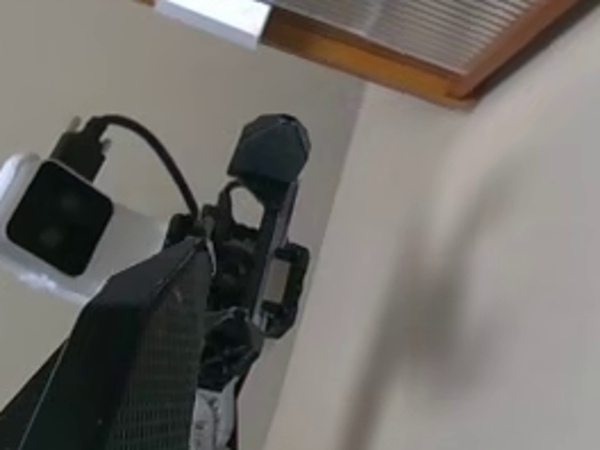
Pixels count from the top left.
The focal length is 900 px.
Checking the spot at x=126, y=444 against the spot at x=451, y=46, the one with less depth is the spot at x=126, y=444.
Of the spot at x=219, y=403 and the spot at x=385, y=417, the one with the larger depth is the spot at x=385, y=417.
The spot at x=405, y=328 and the spot at x=126, y=444 are 48 cm apart.
The estimated depth of the spot at x=489, y=244 from the camera is 44 cm.
The estimated depth of the spot at x=405, y=328 from the camera is 55 cm.
